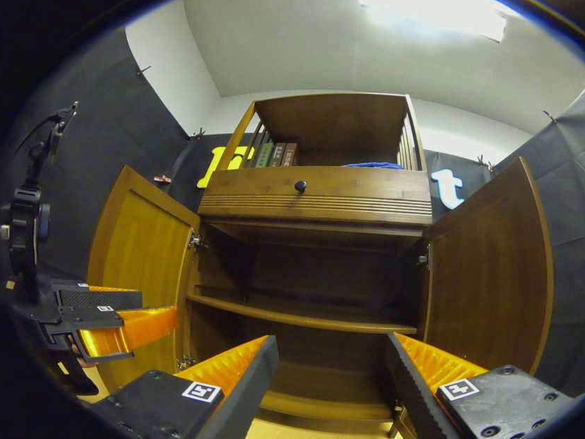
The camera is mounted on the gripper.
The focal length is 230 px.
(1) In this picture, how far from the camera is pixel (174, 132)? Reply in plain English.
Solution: Around 45.4 inches.
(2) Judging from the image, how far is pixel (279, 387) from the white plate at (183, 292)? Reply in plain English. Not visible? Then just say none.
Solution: none
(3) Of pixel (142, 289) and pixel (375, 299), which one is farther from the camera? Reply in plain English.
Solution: Pixel (375, 299) is further away.
